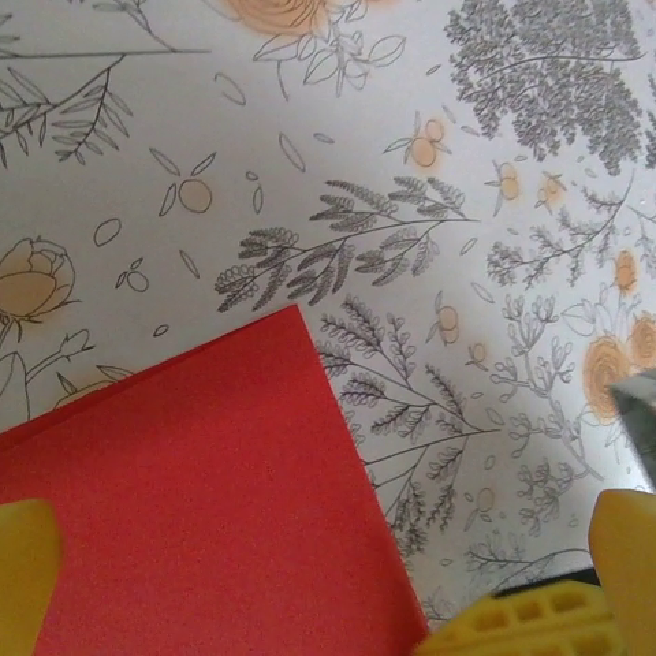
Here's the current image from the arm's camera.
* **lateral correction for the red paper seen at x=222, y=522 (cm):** 3 left
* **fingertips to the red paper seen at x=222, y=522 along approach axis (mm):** 35
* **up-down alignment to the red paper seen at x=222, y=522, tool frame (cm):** 4 down
